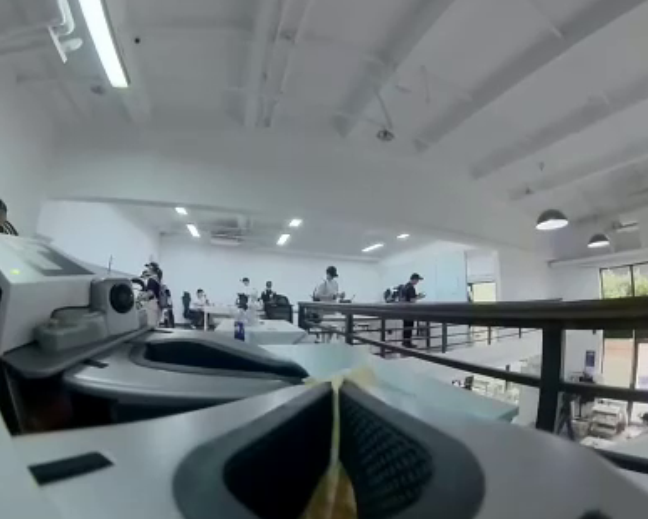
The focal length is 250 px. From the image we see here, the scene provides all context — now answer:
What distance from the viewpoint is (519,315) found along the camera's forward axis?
2.054 ft

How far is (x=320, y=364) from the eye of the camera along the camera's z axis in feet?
3.59

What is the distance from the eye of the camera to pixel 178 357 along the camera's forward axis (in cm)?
13.3

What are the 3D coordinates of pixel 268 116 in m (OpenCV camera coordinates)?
(-0.752, -1.902, 3.056)

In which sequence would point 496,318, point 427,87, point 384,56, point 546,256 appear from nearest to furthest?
point 496,318
point 384,56
point 427,87
point 546,256

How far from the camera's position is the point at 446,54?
7.099ft

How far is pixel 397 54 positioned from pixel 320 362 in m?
2.98

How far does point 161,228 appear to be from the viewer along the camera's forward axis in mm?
5136

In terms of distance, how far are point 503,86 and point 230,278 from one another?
5.93m

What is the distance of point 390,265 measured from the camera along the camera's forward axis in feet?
17.93

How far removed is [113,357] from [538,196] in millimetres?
6323

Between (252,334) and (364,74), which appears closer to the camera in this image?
(252,334)

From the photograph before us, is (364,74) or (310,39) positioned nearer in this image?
(310,39)

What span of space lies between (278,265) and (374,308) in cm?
445.9

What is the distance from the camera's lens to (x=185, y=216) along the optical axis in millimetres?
4953

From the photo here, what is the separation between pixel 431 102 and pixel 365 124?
97.1 cm

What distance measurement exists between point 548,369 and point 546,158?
4.76 metres

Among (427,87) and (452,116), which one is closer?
(427,87)

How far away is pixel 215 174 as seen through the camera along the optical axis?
3.06m

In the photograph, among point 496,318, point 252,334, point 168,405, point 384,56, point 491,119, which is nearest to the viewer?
point 168,405

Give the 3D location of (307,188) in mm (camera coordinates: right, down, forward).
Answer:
(-240, -1003, 3463)

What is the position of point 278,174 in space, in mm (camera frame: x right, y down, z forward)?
(-628, -1162, 3341)

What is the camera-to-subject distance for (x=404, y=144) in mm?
3823
